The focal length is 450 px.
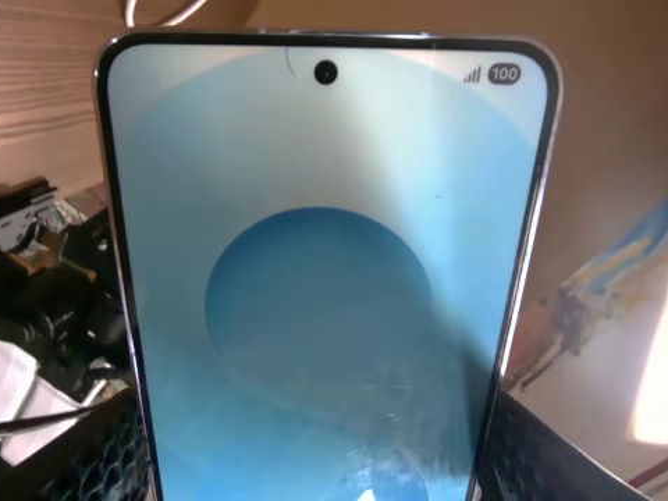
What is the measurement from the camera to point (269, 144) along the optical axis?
7.1cm

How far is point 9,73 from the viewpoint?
0.373 meters

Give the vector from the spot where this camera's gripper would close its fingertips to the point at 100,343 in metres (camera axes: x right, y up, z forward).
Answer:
(-0.217, -0.054, 0.323)

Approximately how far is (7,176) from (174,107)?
0.523 meters

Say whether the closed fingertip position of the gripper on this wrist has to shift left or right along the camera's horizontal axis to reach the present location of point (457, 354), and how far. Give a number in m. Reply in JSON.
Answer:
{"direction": "right", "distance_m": 0.028}

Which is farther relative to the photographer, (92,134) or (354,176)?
(92,134)

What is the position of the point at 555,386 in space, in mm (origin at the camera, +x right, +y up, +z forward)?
(1105, -677, 2285)

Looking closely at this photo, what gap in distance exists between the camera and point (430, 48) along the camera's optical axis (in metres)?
0.067

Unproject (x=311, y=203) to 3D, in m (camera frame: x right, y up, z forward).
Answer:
(-0.004, 0.008, 0.075)

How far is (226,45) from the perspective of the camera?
0.067 metres

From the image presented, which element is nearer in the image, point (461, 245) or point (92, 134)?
point (461, 245)

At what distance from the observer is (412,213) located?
7.5cm

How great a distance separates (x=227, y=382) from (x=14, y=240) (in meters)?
0.560

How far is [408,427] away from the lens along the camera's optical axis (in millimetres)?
90

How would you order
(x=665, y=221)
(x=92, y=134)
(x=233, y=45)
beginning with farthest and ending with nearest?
(x=665, y=221), (x=92, y=134), (x=233, y=45)

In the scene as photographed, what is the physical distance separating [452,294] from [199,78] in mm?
55

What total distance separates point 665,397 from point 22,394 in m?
1.885

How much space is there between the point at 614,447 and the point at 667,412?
47.7 cm

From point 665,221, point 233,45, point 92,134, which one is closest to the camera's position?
point 233,45

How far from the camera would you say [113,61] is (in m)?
0.067

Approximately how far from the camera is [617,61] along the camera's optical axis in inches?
29.07

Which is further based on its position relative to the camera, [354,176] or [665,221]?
[665,221]

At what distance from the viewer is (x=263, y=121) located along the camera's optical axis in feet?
0.230

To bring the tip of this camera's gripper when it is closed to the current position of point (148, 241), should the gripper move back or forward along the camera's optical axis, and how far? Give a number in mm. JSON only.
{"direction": "back", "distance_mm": 18}

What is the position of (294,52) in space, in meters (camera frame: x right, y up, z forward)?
(-0.006, 0.030, 0.067)

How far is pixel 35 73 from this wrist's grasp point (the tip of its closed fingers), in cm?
45.6

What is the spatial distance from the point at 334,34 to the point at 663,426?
1963 mm
